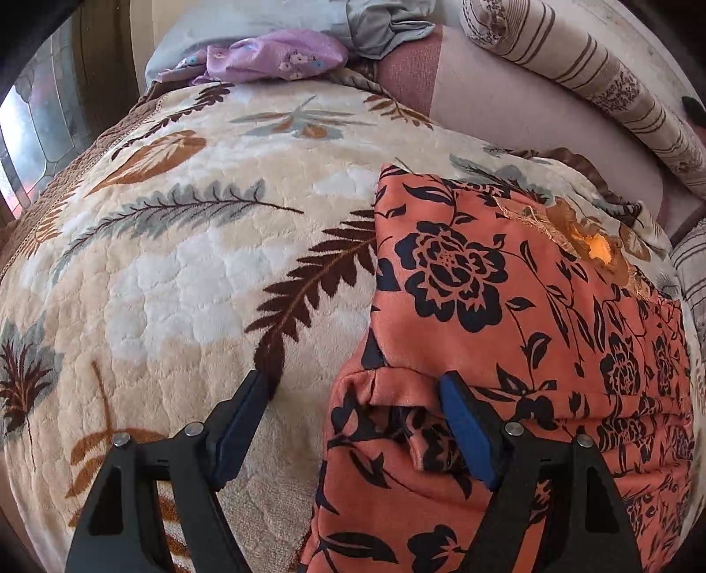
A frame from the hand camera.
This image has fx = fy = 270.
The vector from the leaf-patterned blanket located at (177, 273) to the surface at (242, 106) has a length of 12.0in.
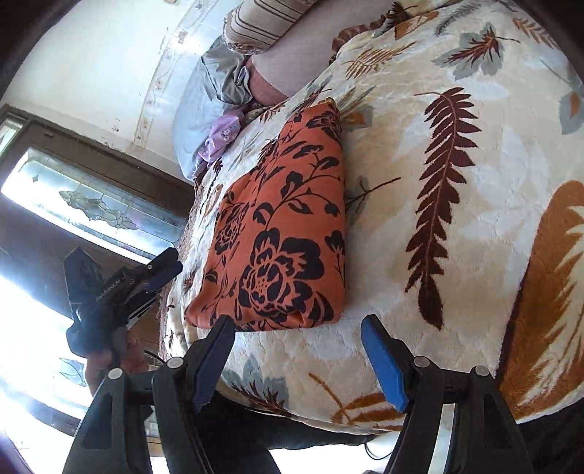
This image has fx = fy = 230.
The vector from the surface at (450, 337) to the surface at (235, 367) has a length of 9.5in.
